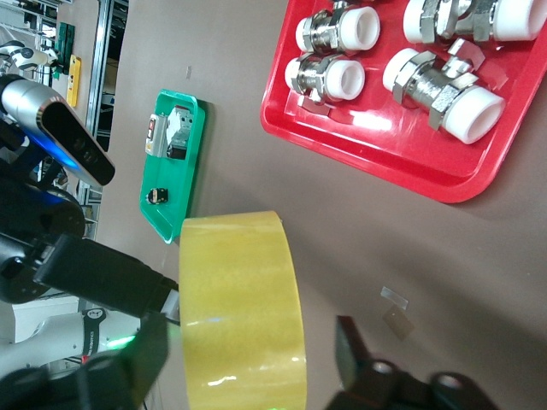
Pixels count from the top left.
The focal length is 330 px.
The camera is separated from the tape near 240,308 by 13.7 cm.
The surface at 487,350 lies at roughly 27.6 cm from the camera.
Between the tape near 240,308 and the surface at 320,91, the distance is 31.0 cm.
From the lens, the surface at 383,287 is about 35.5 cm away.
Taking depth into account, the surface at 270,23 and the surface at 84,274 are 47.5 cm apart.
Along the viewing axis, the surface at 320,91 lies beyond the surface at 420,32 by 9.6 cm.
